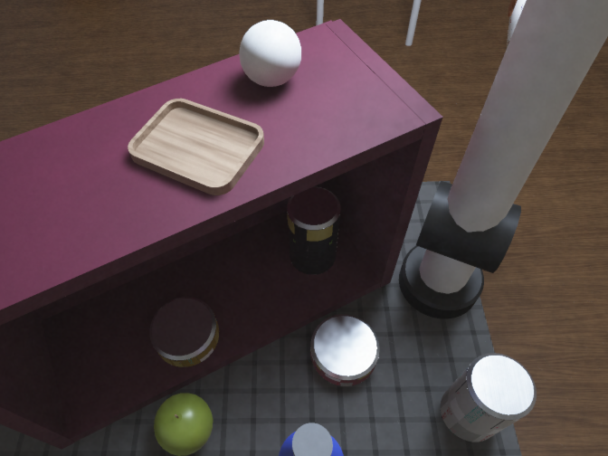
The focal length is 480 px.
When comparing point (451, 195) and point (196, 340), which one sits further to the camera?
point (196, 340)

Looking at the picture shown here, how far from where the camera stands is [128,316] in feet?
2.101

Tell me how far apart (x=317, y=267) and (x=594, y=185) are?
4.511 feet

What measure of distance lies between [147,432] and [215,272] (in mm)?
223

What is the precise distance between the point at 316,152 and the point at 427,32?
1952mm

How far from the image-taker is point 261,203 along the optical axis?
390 mm

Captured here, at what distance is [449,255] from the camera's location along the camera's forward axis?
1.835 ft

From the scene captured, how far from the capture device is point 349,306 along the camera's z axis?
2.196ft

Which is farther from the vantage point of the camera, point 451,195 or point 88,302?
point 88,302

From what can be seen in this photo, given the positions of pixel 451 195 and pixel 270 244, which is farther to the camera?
pixel 270 244

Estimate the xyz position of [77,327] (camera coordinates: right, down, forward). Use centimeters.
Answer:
(-30.8, 13.6, 63.1)

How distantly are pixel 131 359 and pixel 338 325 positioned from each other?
10.68 inches

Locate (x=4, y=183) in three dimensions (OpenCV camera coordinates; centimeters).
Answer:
(-25.5, -3.8, 39.1)

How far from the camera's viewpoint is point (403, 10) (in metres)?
2.212

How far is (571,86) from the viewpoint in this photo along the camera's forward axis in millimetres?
389

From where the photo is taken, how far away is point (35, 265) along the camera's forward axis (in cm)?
34.7

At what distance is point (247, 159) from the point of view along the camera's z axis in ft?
1.285

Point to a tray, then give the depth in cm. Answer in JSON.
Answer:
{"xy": [197, 146], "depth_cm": 40.9}

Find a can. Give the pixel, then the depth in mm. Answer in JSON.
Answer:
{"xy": [344, 350], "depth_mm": 598}

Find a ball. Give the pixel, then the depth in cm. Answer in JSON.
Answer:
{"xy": [270, 53], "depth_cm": 41.0}
